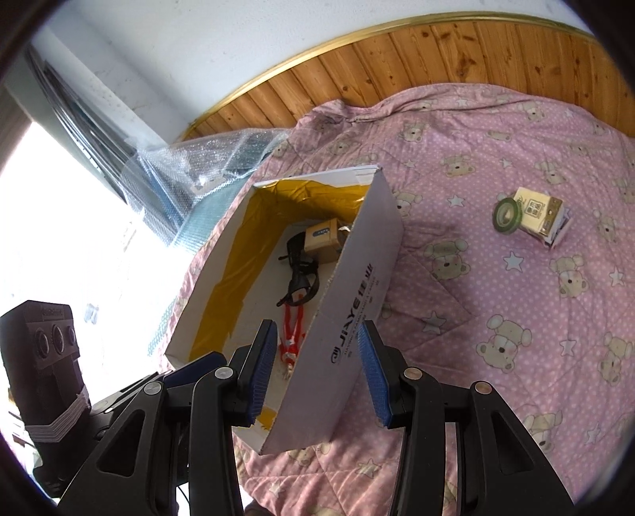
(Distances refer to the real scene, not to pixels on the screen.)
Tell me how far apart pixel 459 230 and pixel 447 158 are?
160 mm

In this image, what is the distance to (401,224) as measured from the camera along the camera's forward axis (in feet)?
1.044

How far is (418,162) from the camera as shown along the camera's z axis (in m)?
0.388

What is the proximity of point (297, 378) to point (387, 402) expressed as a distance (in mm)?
122

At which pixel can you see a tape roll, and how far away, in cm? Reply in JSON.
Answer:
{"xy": [508, 214], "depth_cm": 23.5}

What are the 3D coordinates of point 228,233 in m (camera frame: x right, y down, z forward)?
(-0.134, -0.045, 0.363)

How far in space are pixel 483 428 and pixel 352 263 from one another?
0.182 m

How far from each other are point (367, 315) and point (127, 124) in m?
1.114

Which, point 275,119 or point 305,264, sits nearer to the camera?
point 305,264

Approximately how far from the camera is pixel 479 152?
326 mm

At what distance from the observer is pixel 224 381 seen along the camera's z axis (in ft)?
0.242

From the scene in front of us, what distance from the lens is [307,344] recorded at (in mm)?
184

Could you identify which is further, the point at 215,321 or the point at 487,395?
the point at 215,321

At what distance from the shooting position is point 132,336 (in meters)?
0.675

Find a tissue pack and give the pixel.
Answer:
[539, 218]

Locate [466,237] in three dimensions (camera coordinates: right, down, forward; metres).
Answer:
(0.203, -0.034, 0.281)

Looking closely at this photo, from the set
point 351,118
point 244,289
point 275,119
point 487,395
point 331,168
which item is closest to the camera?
point 487,395

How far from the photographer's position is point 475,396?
2.47 inches

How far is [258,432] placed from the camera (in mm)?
187

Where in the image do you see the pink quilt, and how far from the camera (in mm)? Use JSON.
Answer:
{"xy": [496, 297], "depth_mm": 224}
